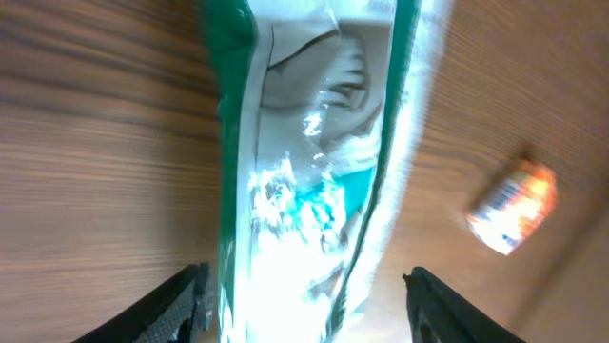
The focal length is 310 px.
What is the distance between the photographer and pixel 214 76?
0.122 metres

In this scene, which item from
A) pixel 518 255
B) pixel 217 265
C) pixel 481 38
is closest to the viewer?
pixel 217 265

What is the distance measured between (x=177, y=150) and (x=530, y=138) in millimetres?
307

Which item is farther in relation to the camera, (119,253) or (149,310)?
(119,253)

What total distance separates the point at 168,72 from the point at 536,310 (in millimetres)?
737

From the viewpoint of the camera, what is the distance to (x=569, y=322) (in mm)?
622

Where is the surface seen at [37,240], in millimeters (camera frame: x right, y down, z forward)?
(-101, 27, 117)

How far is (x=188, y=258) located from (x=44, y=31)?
0.108 meters

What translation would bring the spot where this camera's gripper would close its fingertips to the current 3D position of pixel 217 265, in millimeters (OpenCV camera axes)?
(-45, 16, 70)

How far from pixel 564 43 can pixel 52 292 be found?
0.366 m

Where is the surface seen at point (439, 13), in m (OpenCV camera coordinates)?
(0.074, -0.085, 0.166)

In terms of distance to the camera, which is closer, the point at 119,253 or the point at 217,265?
the point at 119,253

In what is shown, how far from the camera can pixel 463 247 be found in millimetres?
314

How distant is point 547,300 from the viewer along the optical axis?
0.585m

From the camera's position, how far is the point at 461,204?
271mm

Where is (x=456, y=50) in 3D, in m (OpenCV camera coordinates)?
(0.093, -0.072, 0.185)

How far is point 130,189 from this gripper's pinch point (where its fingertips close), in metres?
0.081

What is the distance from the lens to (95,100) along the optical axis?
0.106m

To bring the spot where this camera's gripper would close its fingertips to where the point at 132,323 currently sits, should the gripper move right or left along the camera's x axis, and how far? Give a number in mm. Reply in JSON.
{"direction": "left", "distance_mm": 34}

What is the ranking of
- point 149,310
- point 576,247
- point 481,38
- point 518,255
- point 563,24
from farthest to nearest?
point 576,247 → point 518,255 → point 563,24 → point 481,38 → point 149,310

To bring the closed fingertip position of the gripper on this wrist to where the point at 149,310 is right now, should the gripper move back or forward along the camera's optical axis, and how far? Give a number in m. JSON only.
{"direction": "back", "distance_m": 0.028}

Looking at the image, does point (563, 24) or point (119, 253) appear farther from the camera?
point (563, 24)

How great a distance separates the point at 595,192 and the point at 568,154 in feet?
0.616

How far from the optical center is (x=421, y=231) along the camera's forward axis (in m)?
0.257

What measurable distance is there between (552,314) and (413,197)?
23.76 inches

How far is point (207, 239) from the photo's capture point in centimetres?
15.5

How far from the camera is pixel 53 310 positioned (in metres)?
0.131
